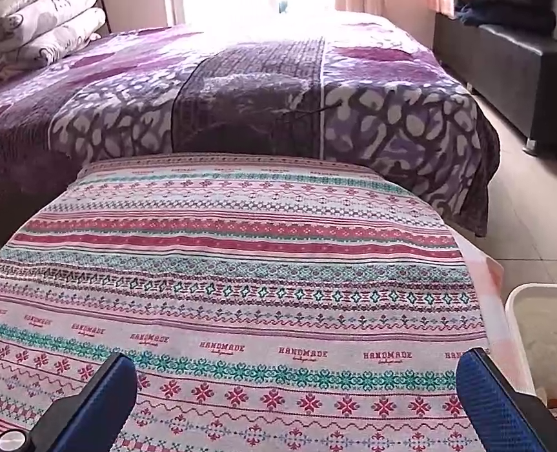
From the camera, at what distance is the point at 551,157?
1.19 metres

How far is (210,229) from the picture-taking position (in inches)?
18.25

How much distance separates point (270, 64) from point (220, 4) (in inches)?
84.17

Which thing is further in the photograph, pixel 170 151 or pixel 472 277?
pixel 170 151

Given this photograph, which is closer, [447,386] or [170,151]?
[447,386]

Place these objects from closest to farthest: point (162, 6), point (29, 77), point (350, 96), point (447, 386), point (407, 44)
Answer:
point (447, 386), point (350, 96), point (407, 44), point (29, 77), point (162, 6)

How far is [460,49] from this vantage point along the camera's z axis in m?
1.78

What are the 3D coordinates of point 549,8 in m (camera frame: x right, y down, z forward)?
(1.293, -1.088, 1.386)

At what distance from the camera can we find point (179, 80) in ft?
2.39

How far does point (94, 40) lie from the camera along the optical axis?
191.8cm

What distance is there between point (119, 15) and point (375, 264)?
9.430 ft

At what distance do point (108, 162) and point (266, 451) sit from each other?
23.22 inches

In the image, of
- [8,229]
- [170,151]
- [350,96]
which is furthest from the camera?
[8,229]

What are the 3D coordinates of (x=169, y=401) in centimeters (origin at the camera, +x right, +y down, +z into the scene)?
(-8.9, 13.9, 28.9)

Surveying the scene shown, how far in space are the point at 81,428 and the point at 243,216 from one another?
1.346 ft

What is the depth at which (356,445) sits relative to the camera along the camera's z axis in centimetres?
24.9

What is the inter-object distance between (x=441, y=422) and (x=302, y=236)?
254 millimetres

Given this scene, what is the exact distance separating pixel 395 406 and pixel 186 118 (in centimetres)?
57.2

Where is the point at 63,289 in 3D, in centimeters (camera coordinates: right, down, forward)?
(-24.5, 6.9, 40.2)

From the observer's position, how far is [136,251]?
44.9 centimetres

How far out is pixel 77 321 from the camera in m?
0.36

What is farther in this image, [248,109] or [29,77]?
[29,77]

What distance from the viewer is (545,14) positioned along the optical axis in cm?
139.2
